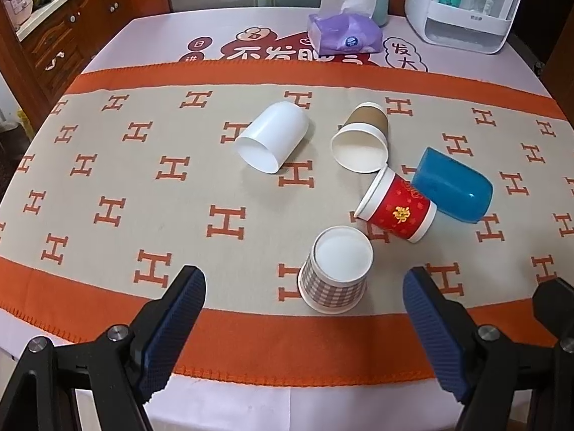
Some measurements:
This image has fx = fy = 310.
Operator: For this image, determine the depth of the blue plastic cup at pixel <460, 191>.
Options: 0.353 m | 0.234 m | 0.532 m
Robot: 0.353 m
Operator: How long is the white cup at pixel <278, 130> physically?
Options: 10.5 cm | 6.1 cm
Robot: 10.5 cm
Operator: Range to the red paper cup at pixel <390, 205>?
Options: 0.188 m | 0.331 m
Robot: 0.331 m
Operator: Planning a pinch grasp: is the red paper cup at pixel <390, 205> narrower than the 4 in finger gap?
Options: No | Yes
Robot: Yes
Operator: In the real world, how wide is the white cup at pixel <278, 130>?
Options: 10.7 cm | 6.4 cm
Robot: 6.4 cm
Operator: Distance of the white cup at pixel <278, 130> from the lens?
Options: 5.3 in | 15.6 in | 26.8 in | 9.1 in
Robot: 15.6 in
